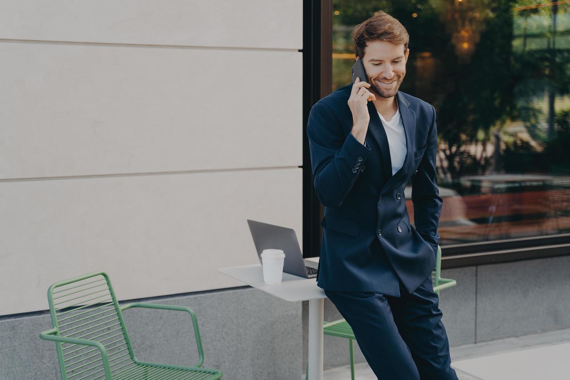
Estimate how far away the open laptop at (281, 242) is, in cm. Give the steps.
Endpoints: (247, 220), (316, 277)
True span ≈ 39.1 cm
Span in the image = √((316 − 247)² + (277 − 220)²) = 89 px
Focal length ≈ 620 px
Depth = focal length × true span ÷ span in the image = 620 × 39.1 ÷ 89 = 272.4 cm
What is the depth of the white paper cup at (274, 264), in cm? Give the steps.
Endpoints: (272, 248), (272, 284)
True span ≈ 15.2 cm
Span in the image = 284 − 248 = 36 px
Depth = focal length × true span ÷ span in the image = 620 × 15.2 ÷ 36 = 261.8 cm
